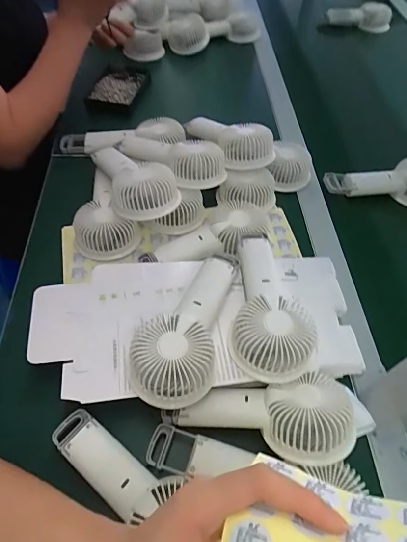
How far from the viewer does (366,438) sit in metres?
0.381

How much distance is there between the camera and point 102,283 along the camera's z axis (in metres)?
0.423

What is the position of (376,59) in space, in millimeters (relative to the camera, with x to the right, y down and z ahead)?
(480, -589, 1050)

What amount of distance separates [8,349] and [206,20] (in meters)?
0.856

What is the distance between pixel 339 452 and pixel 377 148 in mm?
1154

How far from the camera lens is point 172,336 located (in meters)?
0.352

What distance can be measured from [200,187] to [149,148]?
0.379ft

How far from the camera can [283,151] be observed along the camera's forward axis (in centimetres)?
60.1

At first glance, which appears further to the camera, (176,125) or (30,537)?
(176,125)

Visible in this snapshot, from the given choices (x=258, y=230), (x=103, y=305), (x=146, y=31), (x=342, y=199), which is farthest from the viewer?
(x=146, y=31)

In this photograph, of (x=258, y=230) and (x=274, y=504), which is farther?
(x=258, y=230)

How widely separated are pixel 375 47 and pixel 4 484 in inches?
48.24

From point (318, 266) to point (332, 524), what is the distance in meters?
0.311

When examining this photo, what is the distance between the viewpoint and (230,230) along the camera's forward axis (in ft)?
1.591

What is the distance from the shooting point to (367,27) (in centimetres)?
94.6

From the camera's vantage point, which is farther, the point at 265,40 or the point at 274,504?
the point at 265,40

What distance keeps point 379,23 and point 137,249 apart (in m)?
0.897

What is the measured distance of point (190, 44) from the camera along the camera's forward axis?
0.807m

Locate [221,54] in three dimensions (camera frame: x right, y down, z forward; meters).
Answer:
(0.040, -0.497, 0.860)

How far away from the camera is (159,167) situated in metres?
0.496

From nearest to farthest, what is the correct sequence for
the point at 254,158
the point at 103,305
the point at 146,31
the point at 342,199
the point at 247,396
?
the point at 247,396 < the point at 103,305 < the point at 254,158 < the point at 342,199 < the point at 146,31

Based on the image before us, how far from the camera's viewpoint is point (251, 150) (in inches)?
20.97

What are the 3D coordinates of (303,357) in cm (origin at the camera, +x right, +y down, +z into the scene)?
(9.5, 8.3, 35.4)
